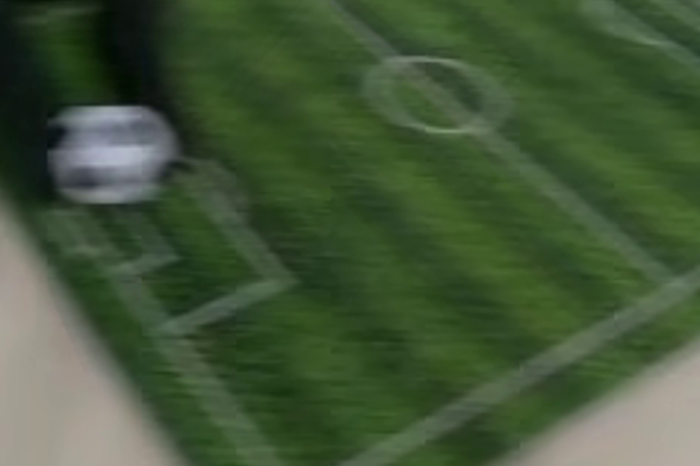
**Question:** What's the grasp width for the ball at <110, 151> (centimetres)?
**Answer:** Something like 2.8 cm.

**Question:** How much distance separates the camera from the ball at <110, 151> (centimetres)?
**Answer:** Depth: 24.9 cm.

